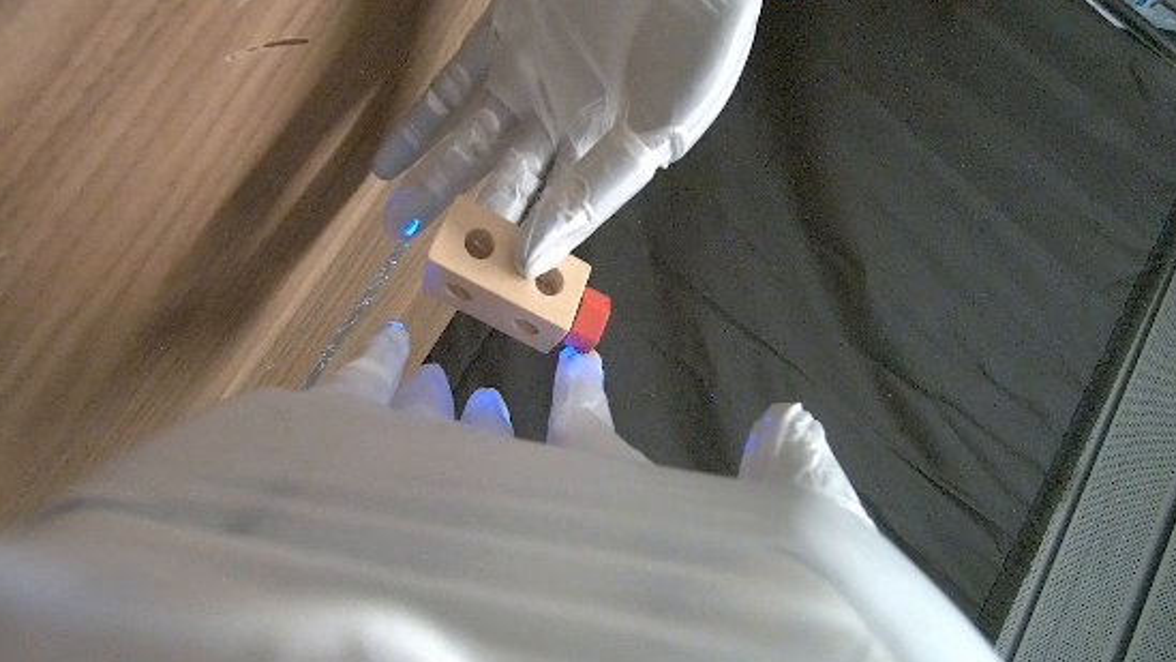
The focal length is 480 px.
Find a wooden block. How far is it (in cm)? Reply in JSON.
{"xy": [523, 307], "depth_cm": 18.5}
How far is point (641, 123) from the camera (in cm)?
19.1
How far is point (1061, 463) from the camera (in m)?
0.664
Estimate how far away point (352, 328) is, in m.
0.375
